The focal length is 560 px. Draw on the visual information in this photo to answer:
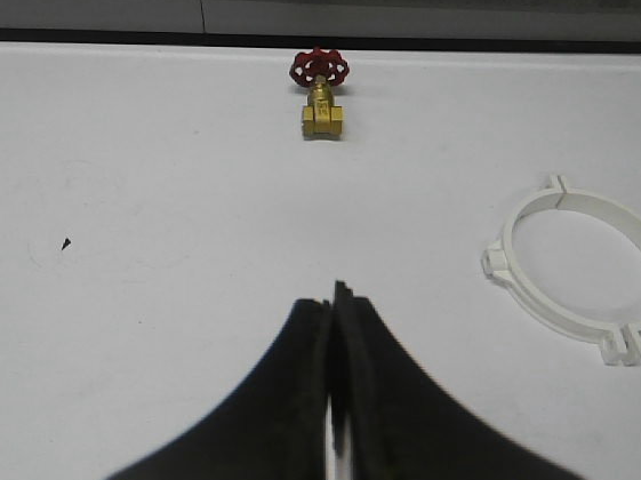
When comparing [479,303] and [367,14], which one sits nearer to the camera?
[479,303]

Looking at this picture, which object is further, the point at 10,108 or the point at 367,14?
the point at 367,14

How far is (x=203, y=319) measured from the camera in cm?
37.8

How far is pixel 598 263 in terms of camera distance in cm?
41.9

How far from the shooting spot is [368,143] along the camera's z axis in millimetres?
476

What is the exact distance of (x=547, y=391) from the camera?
361 mm

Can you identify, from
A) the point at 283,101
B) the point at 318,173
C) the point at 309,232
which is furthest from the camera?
the point at 283,101

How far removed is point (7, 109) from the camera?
476 mm

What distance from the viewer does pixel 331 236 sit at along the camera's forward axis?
421 millimetres

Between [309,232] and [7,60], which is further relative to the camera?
[7,60]

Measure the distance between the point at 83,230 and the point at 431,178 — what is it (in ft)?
0.89

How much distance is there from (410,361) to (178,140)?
410 mm

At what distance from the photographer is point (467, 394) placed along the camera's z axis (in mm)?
357

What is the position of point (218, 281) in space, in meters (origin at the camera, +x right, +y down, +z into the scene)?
(-0.071, 0.029, 0.394)

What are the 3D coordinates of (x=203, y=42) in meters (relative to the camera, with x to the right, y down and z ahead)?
(-0.114, -0.192, 0.541)

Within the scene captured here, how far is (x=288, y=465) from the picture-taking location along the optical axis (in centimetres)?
6.4

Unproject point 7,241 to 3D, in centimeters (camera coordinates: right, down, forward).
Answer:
(-22.1, 0.1, 40.3)

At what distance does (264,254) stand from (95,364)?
5.09 inches

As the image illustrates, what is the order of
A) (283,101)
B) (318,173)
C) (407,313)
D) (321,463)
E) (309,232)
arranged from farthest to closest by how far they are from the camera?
(283,101) → (318,173) → (309,232) → (407,313) → (321,463)

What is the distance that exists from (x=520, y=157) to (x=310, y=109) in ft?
0.61

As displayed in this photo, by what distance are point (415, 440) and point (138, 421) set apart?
1.003 ft

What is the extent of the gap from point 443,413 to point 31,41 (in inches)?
22.69

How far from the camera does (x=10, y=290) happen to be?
15.04 inches
